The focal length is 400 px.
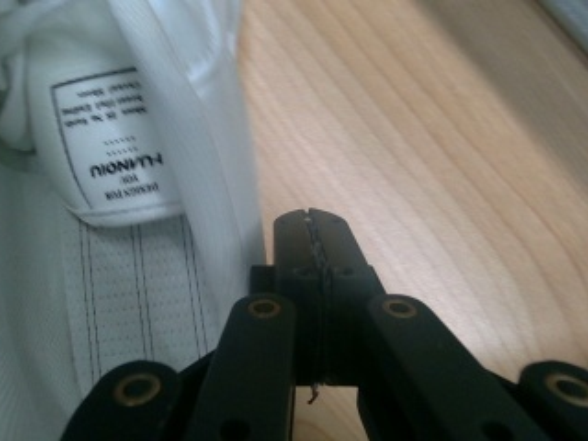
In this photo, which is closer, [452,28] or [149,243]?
[149,243]

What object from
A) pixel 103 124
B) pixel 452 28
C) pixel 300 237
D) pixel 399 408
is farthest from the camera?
pixel 452 28

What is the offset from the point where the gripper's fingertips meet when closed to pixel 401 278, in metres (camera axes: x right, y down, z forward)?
(0.041, 0.015, 0.055)

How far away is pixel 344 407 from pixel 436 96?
5.42 inches

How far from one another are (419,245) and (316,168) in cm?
5.4

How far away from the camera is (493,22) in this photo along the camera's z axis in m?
0.186

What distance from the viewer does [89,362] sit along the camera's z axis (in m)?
0.160

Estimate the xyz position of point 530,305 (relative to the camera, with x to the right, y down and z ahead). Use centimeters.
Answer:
(9.7, 3.5, 16.8)

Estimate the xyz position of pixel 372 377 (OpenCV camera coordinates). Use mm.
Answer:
(14, 29, 73)

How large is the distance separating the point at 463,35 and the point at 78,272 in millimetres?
201

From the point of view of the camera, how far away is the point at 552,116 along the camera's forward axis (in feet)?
0.593

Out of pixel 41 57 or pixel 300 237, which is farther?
pixel 41 57

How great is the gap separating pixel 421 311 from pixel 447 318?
10.2 cm

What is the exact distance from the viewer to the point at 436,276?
0.552 feet

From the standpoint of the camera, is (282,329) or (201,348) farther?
(201,348)

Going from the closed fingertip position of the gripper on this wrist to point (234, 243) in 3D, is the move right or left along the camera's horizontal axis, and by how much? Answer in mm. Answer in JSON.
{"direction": "left", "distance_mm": 23}

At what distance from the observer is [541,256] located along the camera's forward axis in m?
0.171

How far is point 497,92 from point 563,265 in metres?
0.079

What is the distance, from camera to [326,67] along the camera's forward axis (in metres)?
0.180

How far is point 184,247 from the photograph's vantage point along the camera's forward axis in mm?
164

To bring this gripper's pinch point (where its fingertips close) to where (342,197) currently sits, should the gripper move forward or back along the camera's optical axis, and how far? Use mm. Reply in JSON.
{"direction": "forward", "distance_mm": 59}

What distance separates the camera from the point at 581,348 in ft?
0.545

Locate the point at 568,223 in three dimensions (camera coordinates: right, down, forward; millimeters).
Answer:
(116, 1, 174)

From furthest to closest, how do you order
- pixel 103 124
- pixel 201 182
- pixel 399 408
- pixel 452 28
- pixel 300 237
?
pixel 452 28 > pixel 103 124 > pixel 201 182 > pixel 300 237 > pixel 399 408

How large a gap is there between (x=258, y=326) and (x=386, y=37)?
0.161 m

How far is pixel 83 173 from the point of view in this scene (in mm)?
155

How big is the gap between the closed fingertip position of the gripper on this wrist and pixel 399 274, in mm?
70
